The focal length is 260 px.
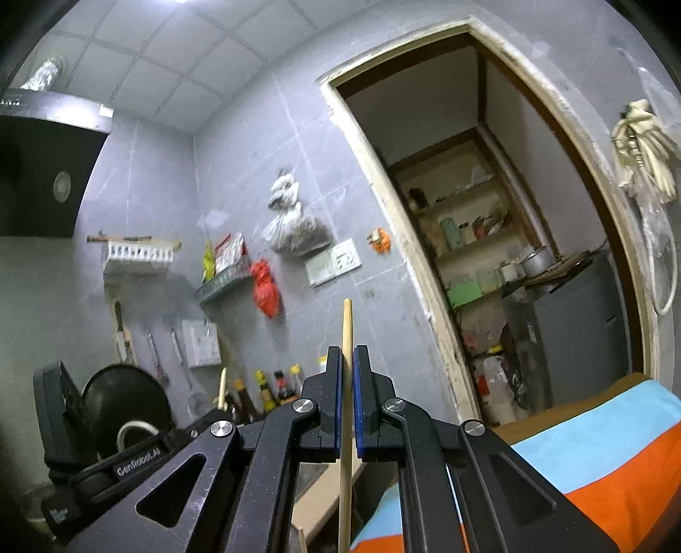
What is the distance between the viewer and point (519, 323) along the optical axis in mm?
1078

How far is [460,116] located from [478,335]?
5.371 feet

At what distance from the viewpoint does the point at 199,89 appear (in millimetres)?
866

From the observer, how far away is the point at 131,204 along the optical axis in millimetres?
731

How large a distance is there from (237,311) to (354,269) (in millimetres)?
507

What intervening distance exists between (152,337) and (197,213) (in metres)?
0.633

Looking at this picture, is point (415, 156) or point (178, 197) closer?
point (178, 197)

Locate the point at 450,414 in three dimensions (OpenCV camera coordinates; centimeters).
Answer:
(31.1, 36.7, 64.5)

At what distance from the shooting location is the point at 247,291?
0.932 m

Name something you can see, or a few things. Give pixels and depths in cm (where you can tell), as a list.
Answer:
- doorway (490, 212): 175.5 cm
- striped cloth (596, 447)
- black wok (124, 400)

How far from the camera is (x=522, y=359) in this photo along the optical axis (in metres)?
1.171

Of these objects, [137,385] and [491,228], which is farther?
[491,228]

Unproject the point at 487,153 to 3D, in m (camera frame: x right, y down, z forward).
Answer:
(1.106, -1.026, 1.592)

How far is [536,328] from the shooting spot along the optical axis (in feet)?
2.796

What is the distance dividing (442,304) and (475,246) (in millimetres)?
1384

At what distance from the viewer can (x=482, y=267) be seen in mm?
1797

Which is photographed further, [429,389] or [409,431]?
[429,389]

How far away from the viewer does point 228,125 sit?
100.7 centimetres
